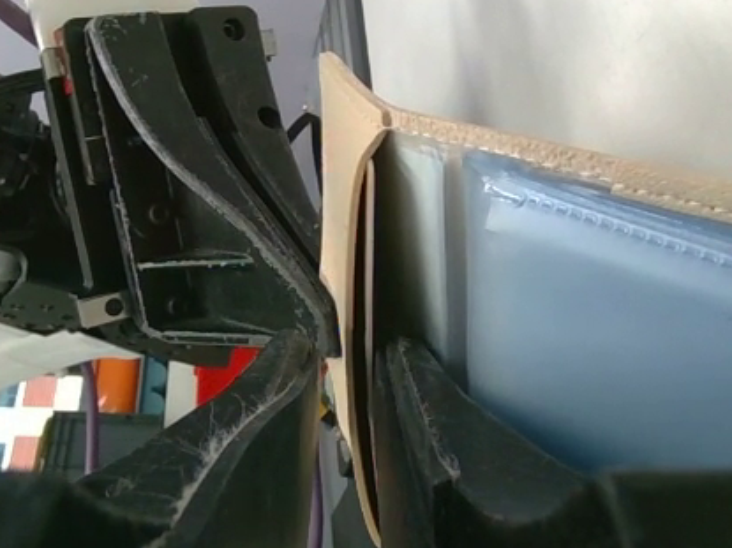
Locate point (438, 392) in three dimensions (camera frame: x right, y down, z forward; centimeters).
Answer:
(1.0, 1.7, 10.8)

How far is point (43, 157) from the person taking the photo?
296 mm

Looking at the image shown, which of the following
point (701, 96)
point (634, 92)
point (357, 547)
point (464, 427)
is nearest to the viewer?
point (464, 427)

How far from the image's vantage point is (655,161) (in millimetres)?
175

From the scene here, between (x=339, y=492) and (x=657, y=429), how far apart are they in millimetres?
370

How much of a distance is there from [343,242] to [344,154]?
0.059 ft

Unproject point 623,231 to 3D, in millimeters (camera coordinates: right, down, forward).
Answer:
(37, -6, 111)

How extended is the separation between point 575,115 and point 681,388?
0.12 metres

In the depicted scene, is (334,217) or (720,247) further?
(334,217)

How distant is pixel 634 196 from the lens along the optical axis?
0.358 feet

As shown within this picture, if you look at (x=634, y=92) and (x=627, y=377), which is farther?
(x=634, y=92)

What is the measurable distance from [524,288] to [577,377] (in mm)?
16

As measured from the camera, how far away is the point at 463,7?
311 millimetres

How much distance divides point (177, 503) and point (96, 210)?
200 mm

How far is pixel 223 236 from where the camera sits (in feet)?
0.74

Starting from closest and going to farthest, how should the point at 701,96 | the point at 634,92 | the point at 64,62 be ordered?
the point at 701,96 → the point at 634,92 → the point at 64,62

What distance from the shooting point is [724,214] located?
0.344ft

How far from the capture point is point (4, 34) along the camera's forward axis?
0.62 m

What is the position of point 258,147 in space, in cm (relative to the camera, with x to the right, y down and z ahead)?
(-3.2, -3.8, 22.6)

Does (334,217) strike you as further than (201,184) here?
No

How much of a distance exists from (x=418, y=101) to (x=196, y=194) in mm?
163

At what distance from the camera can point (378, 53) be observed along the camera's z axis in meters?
0.45

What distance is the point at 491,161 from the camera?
12.4cm
